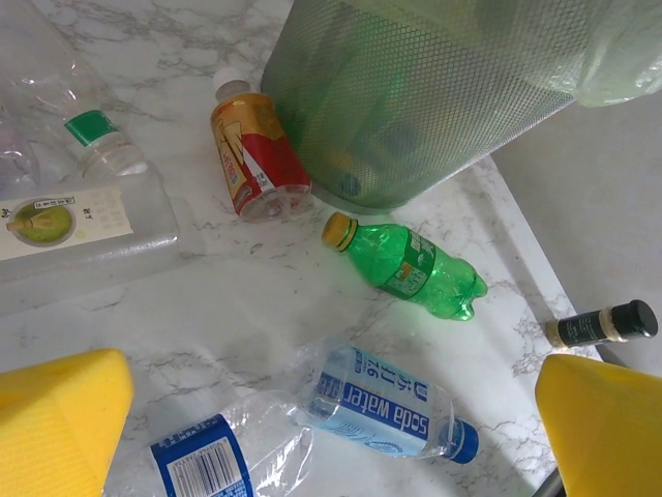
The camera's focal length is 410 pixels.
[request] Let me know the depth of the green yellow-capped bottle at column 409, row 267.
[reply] Relative to the camera, the green yellow-capped bottle at column 409, row 267 sits at a depth of 349 mm.
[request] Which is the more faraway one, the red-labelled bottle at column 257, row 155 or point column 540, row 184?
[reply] Seen from the camera, of the red-labelled bottle at column 257, row 155 and point column 540, row 184 the further one is point column 540, row 184.
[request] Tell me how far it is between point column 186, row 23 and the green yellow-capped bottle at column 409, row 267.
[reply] Straight-line distance, point column 186, row 23 to the green yellow-capped bottle at column 409, row 267: 327 mm.
